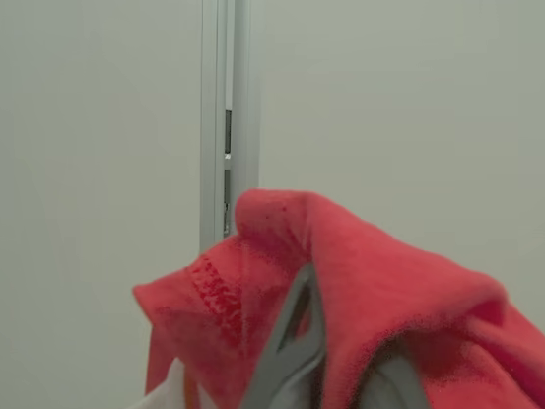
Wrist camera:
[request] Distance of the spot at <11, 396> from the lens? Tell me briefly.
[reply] It's roughly 0.560 meters from the lens.
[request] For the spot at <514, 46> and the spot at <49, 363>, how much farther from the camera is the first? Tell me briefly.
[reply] That's about 0.161 meters.
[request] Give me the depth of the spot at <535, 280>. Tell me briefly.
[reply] That's 0.804 meters.
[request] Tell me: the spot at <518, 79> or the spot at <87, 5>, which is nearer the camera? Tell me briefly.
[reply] It's the spot at <87, 5>.
